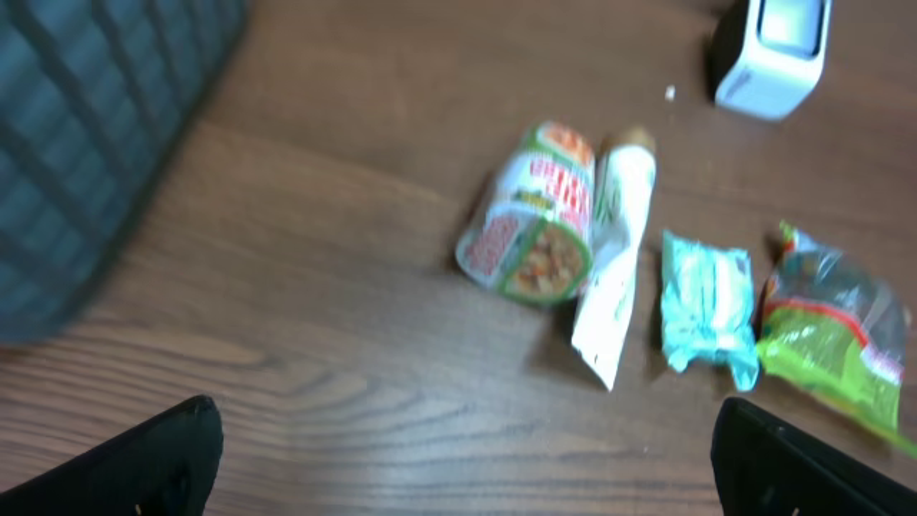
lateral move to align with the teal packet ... 8 in right
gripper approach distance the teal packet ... 10 in
